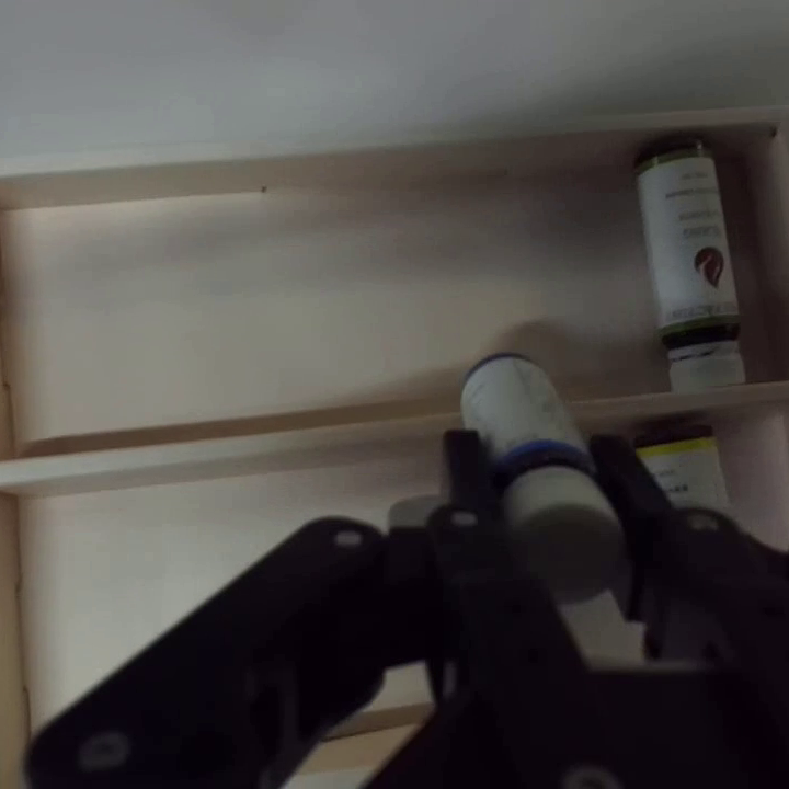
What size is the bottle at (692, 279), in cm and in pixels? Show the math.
True size ~ 7.7 cm
Opposite edges: (671, 139), (709, 386)
Apparent size = sqrt((709 - 671)**2 + (386 - 139)**2) = 250 px
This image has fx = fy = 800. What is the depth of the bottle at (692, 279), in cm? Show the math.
Depth = focal length * true size / apparent size = 800 * 7.7 / 250 = 24.6 cm
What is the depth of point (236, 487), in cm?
24.2
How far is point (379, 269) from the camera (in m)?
0.256
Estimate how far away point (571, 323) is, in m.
0.261
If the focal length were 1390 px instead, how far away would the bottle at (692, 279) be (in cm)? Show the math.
Depth = focal length * true size / apparent size = 1390 * 7.7 / 250 = 42.8 cm
